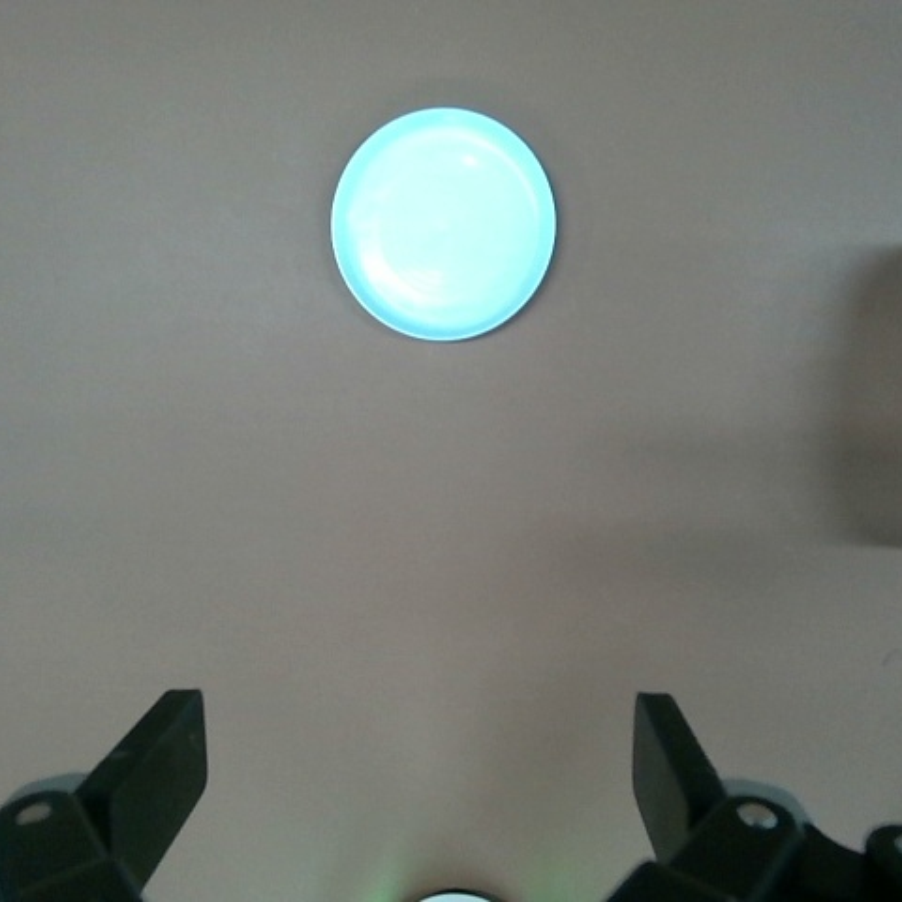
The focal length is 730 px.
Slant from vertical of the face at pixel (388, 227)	89 deg
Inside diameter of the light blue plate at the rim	6.7 inches
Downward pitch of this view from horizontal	81 deg
